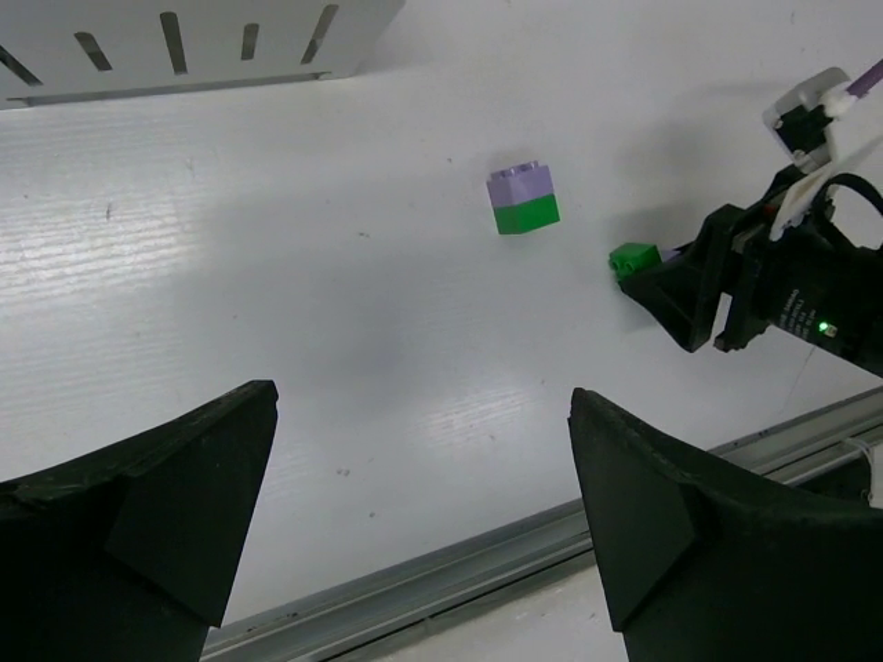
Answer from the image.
1. How far is the small green brick located at [516, 219] from my fingertips?
9.2 inches.
